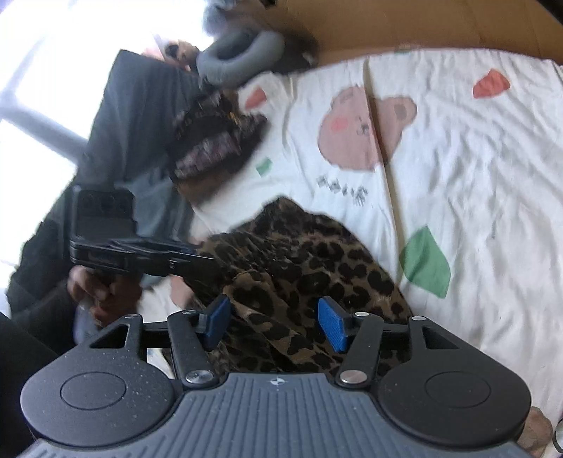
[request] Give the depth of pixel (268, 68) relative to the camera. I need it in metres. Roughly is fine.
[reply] 0.62 metres
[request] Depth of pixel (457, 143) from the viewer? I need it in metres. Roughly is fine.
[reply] 0.25 metres
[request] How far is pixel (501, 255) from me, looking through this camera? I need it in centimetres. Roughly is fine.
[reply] 18 centimetres
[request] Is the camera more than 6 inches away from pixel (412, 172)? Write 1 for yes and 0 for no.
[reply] 1
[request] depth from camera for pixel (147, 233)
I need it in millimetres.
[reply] 648 millimetres
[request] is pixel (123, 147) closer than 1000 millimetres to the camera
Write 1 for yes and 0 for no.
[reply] 1
